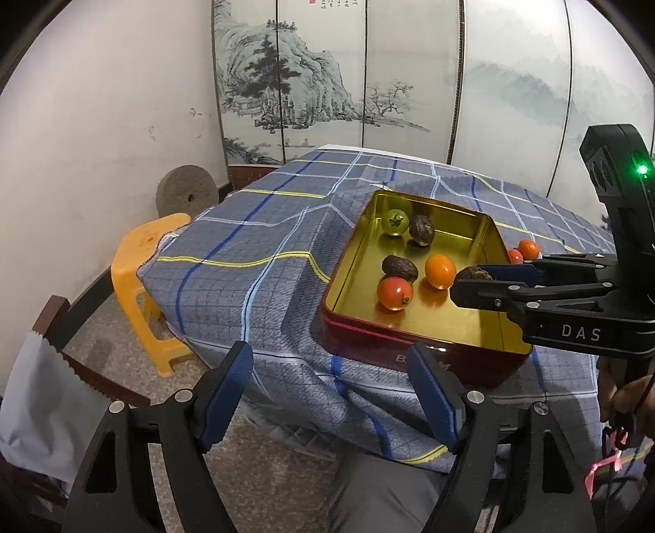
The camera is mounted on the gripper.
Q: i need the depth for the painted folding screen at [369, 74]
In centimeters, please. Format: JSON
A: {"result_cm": 91.7}
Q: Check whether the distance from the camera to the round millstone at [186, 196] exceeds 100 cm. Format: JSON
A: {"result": true}
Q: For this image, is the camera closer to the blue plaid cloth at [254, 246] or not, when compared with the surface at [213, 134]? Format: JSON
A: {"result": true}
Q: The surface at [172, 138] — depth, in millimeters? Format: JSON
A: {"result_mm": 1164}
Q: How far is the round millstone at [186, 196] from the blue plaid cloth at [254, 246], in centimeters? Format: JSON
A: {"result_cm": 138.5}
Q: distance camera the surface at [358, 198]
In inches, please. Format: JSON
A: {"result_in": 14.4}
